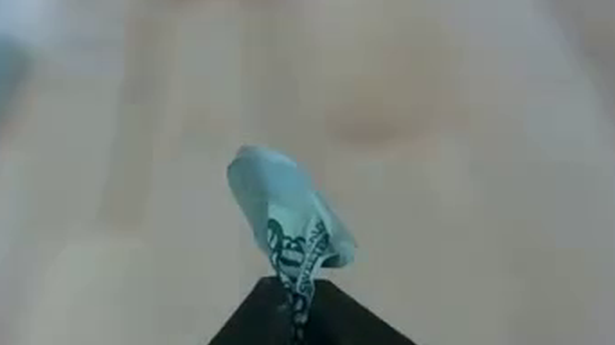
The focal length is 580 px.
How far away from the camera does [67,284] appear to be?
0.215 meters

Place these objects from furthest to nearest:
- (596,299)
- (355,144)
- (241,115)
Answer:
(241,115) > (355,144) > (596,299)

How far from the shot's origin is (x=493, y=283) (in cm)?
17.3

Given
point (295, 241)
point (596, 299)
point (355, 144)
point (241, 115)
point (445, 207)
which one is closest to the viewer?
point (295, 241)

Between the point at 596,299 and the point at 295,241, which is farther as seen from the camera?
the point at 596,299

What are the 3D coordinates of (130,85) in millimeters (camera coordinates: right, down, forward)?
(-89, -44, 287)

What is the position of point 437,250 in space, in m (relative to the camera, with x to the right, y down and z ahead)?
(0.040, 0.024, 0.184)

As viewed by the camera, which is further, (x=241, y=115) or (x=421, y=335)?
(x=241, y=115)

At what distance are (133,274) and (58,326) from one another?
3.4cm

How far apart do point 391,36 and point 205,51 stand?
0.091m

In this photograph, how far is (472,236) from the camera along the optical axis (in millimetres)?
184

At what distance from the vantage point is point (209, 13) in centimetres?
30.6

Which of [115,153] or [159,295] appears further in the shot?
[115,153]

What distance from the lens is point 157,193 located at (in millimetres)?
234

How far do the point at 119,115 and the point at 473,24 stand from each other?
0.162m

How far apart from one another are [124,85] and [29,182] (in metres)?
0.067

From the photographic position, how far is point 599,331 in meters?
0.157

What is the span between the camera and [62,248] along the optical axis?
229mm

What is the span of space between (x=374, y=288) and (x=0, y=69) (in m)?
0.274

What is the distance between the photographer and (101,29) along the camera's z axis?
0.329 m

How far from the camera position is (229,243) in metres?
0.207

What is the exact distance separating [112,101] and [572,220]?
0.685 ft

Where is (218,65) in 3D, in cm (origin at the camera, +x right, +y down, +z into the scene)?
(-4.3, -5.0, 27.6)
